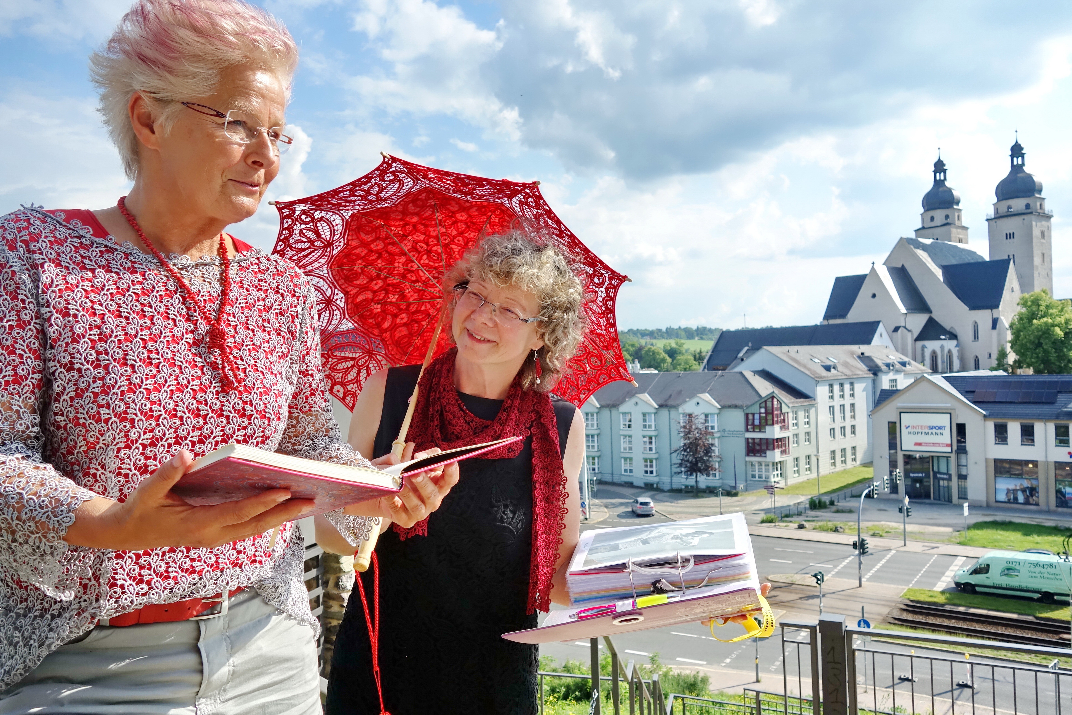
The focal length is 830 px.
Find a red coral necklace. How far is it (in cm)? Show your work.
Location: (192, 297)
Edge pixels: (123, 196), (235, 387)
Apparent size = √((235 − 123)² + (387 − 196)²) = 221 px
Real size ≈ 24.5 cm
Depth = focal length × real size / apparent size = 830 × 24.5 / 221 = 92.0 cm
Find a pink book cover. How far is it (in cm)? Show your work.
Location: (303, 485)
Edge pixels: (172, 491), (519, 436)
Apparent size = √((519 − 172)² + (491 − 436)²) = 351 px
Real size ≈ 31.7 cm
Depth = focal length × real size / apparent size = 830 × 31.7 / 351 = 75.0 cm
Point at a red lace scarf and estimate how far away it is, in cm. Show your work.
Location: (509, 420)
Edge pixels: (436, 358), (550, 605)
Apparent size = √((550 − 436)² + (605 − 358)²) = 272 px
Real size ≈ 44.7 cm
Depth = focal length × real size / apparent size = 830 × 44.7 / 272 = 136.4 cm
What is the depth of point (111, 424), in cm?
82.9
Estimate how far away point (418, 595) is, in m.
1.27
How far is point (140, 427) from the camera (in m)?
0.84
